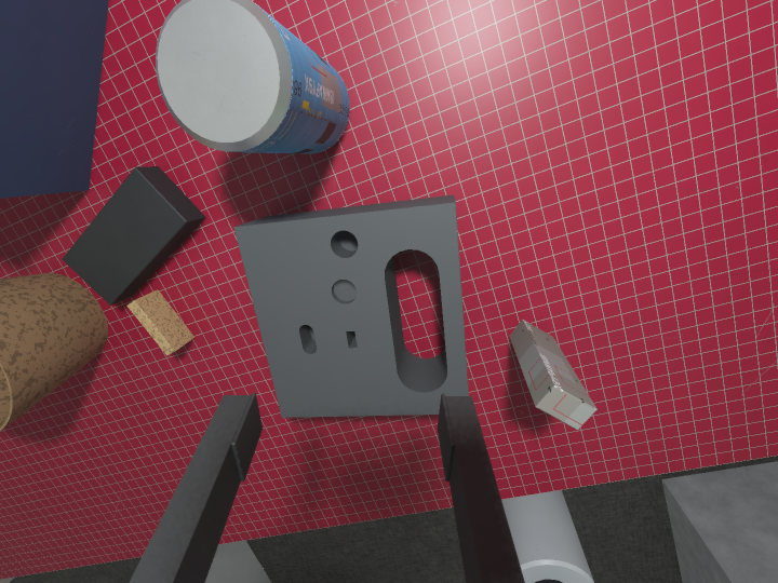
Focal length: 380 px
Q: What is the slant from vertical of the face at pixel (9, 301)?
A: 8 degrees
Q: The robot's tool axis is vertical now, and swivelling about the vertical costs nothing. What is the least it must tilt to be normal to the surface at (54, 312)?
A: 82 degrees
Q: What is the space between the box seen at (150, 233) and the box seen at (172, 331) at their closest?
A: 0.01m
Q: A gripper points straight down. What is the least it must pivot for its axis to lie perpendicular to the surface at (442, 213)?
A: 0 degrees
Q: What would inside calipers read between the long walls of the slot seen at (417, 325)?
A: 0.04m
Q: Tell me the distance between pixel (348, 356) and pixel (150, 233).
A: 0.19m
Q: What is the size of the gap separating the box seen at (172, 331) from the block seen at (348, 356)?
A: 0.10m
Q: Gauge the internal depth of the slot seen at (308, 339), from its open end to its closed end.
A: 0.02m
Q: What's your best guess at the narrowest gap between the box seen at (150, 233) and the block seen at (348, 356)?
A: 0.05m
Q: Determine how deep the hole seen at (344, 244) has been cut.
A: 0.02m
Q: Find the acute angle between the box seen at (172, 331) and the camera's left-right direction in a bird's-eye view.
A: 59 degrees
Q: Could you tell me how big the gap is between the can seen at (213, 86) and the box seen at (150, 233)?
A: 0.09m
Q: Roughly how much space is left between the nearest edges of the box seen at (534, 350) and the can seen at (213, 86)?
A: 0.20m
